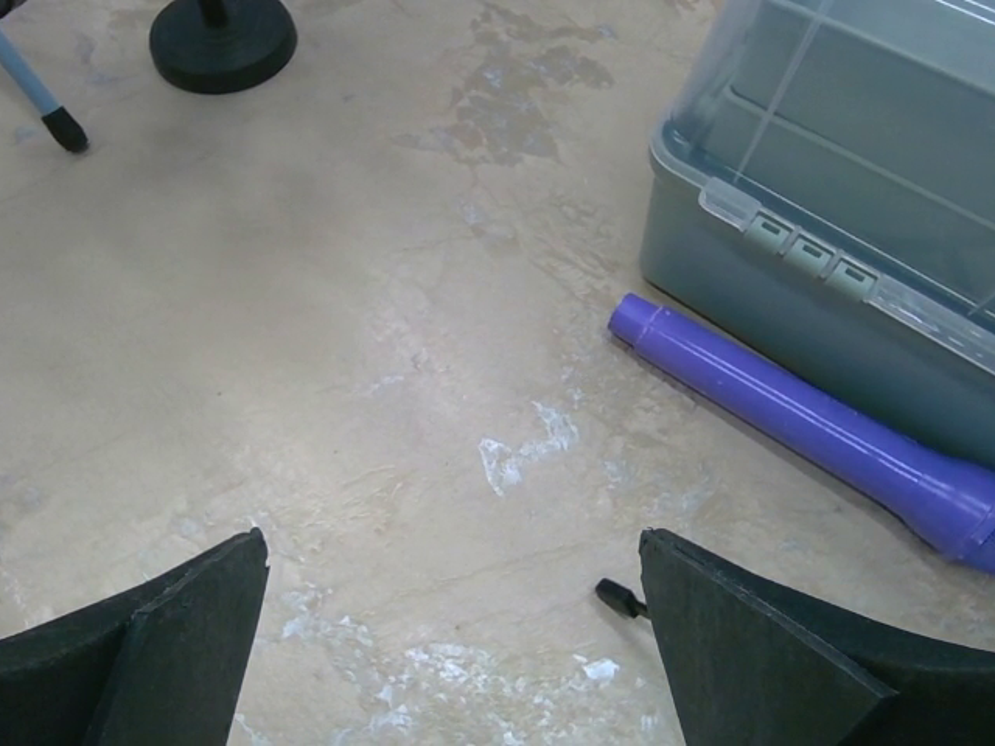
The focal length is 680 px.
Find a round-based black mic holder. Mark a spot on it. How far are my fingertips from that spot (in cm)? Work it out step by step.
Where the fingertips would meet: pixel (452, 547), depth ≈ 14.6 cm
Round-based black mic holder: pixel (219, 39), depth ≈ 49.8 cm
Ahead = object depth − fingertip depth = 49.8 − 14.6 = 35.2 cm
Right of the fingertips ≈ -17.8 cm
Down from the fingertips ≈ -29.0 cm
Straight-line distance = √(ahead² + right² + down²) = √(35.2² + (-17.8)² + (-29.0)²) = 49.0 cm
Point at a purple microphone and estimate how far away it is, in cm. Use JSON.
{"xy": [961, 504], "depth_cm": 31.0}
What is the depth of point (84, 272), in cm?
42.4
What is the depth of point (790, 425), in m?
0.35
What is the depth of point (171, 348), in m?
0.40
